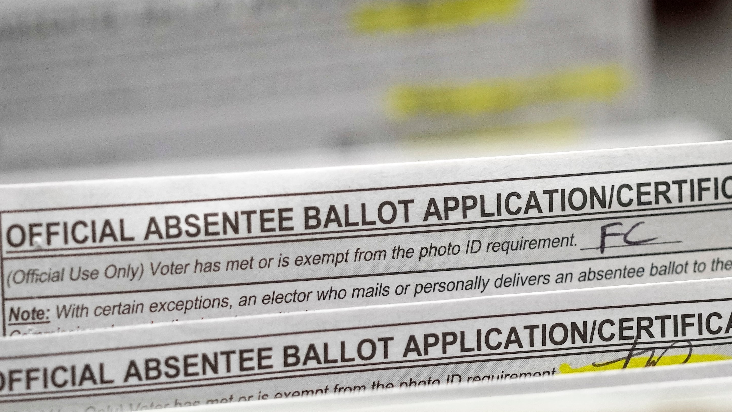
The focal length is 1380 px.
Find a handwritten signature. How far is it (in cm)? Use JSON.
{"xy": [652, 355], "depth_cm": 24.4}
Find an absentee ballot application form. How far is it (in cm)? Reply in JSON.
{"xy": [412, 232], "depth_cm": 24.3}
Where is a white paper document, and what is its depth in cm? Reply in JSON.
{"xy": [397, 345], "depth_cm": 24.1}
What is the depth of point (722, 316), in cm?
24.3
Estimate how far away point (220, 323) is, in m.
0.238
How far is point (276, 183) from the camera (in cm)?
24.3
